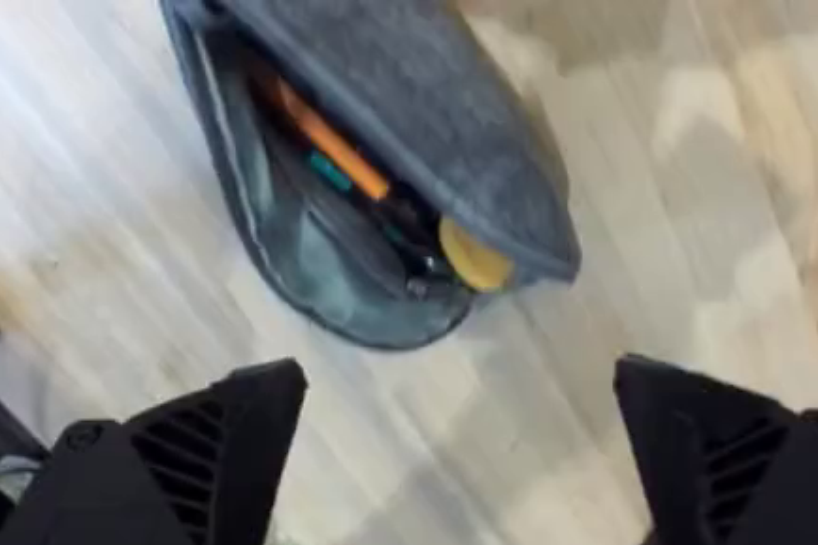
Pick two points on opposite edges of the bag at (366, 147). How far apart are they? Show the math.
Physical span ≈ 12.3 cm
Edge pixels: (224, 196), (514, 97)
Span in pixels = √((514 − 224)² + (196 − 97)²) = 306 px
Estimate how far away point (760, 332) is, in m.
0.368
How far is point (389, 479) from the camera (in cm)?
43.4
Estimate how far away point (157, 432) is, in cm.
15.3
